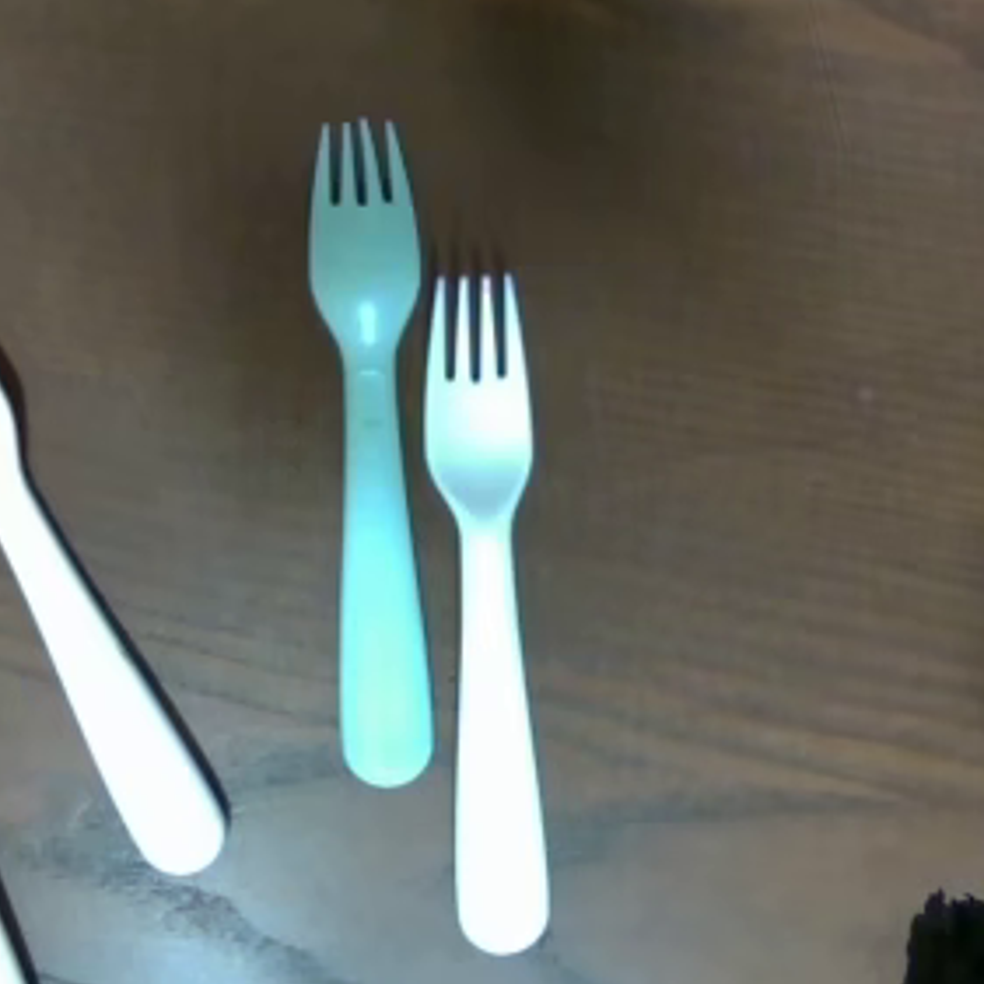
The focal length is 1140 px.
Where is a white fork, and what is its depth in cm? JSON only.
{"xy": [477, 365], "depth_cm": 27.3}
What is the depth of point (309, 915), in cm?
28.0
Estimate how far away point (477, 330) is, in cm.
27.5
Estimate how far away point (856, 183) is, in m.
0.277
